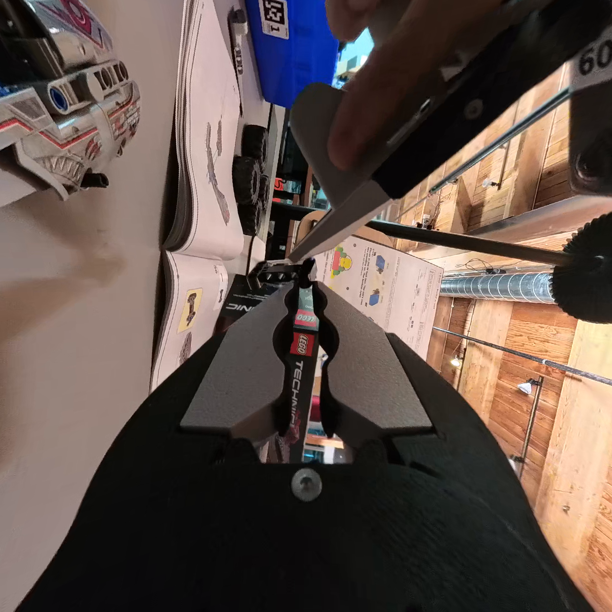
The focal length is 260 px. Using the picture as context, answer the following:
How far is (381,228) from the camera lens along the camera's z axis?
869 millimetres

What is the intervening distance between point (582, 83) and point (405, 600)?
199 mm

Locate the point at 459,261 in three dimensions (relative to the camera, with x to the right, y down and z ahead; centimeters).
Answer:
(207.7, -59.7, 347.5)

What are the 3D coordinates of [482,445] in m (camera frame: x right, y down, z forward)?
(0.041, 0.033, 0.060)

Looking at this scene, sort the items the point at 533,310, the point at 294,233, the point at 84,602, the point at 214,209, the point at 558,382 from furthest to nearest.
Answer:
the point at 533,310 → the point at 558,382 → the point at 294,233 → the point at 214,209 → the point at 84,602

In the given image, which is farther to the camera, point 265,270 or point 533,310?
point 533,310

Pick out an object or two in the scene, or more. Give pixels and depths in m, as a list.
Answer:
- pin (308, 265): 0.148 m
- silver body shell (66, 116): 0.083 m
- black beam (276, 274): 0.154 m

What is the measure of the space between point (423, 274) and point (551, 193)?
11.986 feet

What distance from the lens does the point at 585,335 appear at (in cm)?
204.4

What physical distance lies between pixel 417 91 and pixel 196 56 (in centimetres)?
18.5

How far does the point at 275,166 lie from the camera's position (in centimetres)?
61.0

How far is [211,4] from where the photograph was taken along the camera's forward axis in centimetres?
19.6

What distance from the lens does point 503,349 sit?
2.561 meters

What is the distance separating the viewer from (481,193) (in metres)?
4.189

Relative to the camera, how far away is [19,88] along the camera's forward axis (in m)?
0.069

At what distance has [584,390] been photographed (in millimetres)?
2014

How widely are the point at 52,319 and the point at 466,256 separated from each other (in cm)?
396.3

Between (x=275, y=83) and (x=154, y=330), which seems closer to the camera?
(x=154, y=330)
